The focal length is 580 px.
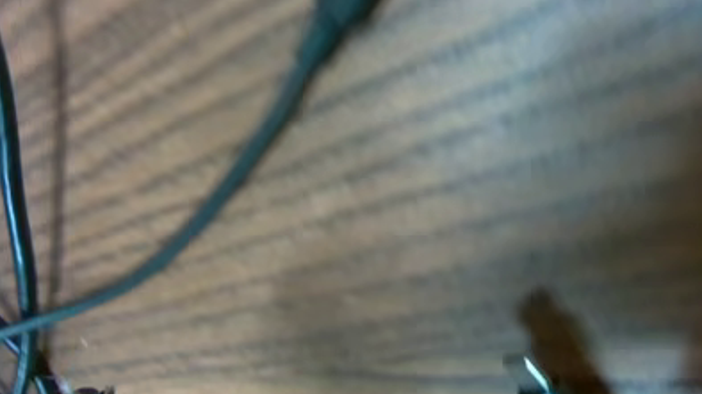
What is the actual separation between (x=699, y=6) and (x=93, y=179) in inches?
5.84

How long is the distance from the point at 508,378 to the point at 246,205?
0.07m

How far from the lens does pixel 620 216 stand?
10.1 centimetres

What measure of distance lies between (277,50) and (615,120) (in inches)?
2.85

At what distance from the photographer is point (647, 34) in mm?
94

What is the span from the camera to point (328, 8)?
120 mm

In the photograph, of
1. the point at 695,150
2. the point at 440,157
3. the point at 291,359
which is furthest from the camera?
the point at 291,359

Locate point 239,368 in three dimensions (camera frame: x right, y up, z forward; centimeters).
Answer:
(-2.8, -4.4, 15.1)

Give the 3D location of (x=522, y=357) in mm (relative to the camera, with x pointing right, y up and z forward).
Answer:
(35, -33, 114)

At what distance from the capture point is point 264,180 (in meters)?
0.14

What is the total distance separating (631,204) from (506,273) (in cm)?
2.7

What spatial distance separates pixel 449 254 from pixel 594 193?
0.103 ft

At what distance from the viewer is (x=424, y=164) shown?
117 millimetres

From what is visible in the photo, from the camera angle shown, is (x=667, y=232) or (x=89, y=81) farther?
(x=89, y=81)

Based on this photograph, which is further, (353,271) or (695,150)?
(353,271)

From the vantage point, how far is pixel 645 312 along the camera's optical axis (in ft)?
0.33

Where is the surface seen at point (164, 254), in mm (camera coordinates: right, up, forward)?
(-48, -15, 155)

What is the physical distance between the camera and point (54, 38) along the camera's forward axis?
0.529ft

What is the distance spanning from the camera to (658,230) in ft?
0.32

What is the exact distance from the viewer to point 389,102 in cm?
11.9

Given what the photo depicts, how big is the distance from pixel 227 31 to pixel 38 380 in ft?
0.43

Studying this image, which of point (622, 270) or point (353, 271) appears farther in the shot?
point (353, 271)

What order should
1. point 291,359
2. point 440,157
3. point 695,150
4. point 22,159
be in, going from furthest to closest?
point 22,159, point 291,359, point 440,157, point 695,150
